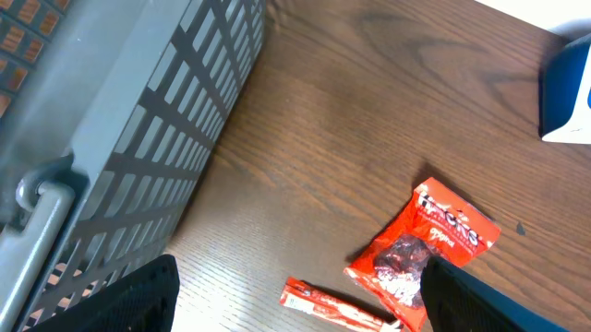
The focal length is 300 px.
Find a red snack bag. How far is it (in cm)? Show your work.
Position in the image: (440, 227)
Opposite edges: (381, 301), (465, 202)
Size in pixels = √((465 - 381)² + (301 - 202)²) = 130 px
Real size ≈ 15.4 cm
Distance from the camera = focal length × real size / size in pixels = 300 × 15.4 / 130 = 35.5 cm
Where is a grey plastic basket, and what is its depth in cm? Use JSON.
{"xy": [122, 101], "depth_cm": 11.9}
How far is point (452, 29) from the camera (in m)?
0.411
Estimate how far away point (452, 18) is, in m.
0.413
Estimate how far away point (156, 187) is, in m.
0.219
